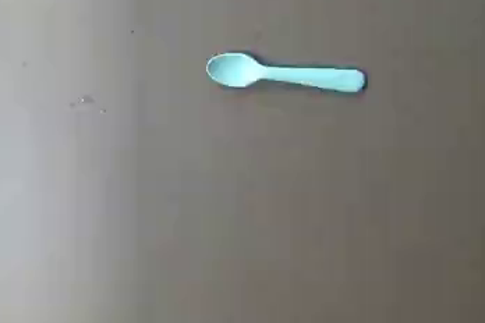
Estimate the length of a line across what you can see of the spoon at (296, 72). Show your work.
True size ≈ 15.7 cm
Endpoints: (206, 68), (364, 76)
Apparent size = sqrt((364 - 206)^2 + (76 - 68)^2) = 158 px
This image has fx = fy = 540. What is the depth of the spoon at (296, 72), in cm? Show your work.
Depth = focal length * true size / apparent size = 540 * 15.7 / 158 = 53.7 cm
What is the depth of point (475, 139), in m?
0.550
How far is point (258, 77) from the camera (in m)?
0.538
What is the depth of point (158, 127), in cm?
55.4
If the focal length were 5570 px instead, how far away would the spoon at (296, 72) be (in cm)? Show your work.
Depth = focal length * true size / apparent size = 5570 * 15.7 / 158 = 553.5 cm
